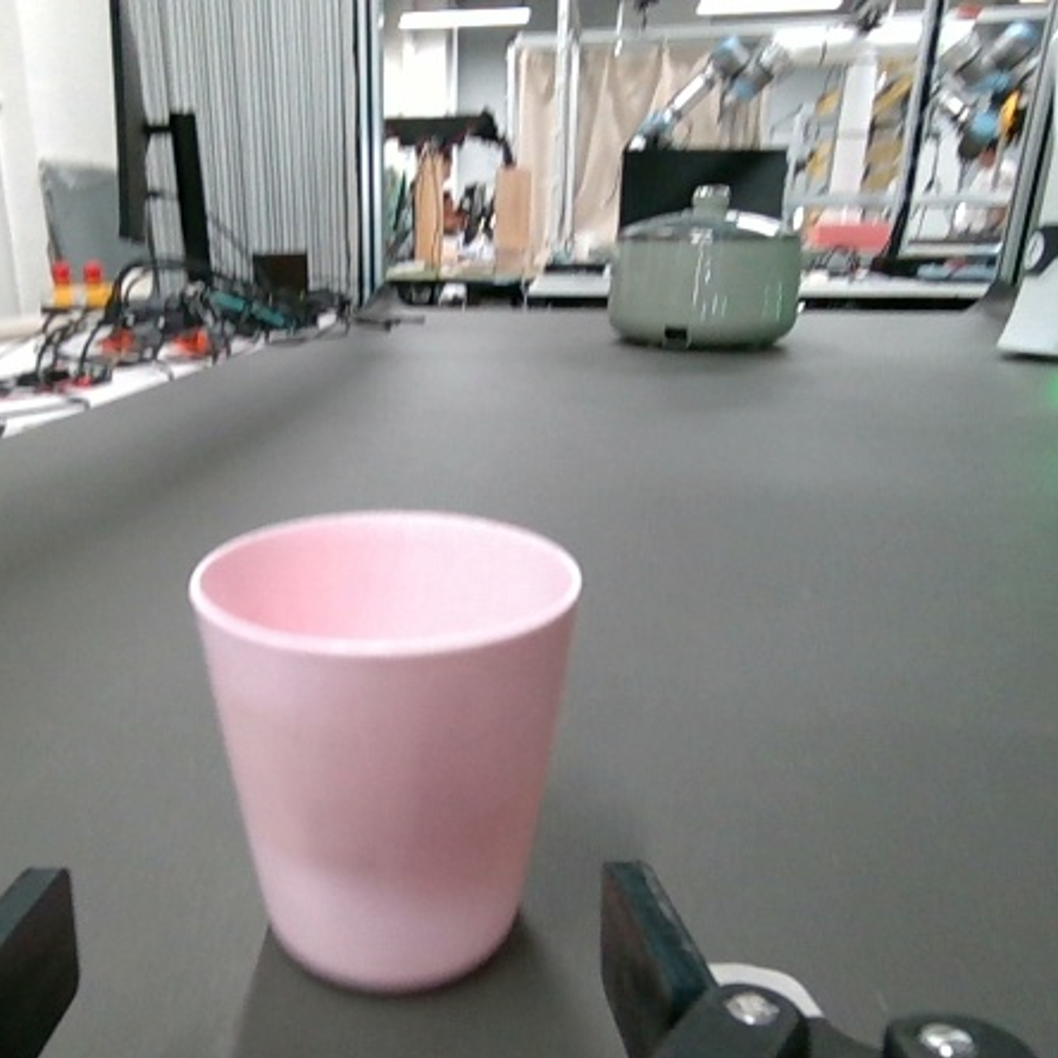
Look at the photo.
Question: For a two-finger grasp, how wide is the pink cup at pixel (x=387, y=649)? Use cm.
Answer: 6

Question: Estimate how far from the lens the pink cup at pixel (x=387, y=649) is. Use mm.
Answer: 152

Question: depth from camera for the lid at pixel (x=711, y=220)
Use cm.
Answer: 118

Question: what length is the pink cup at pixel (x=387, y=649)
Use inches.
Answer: 4

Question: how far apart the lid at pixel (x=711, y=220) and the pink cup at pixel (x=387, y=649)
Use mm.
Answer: 1198

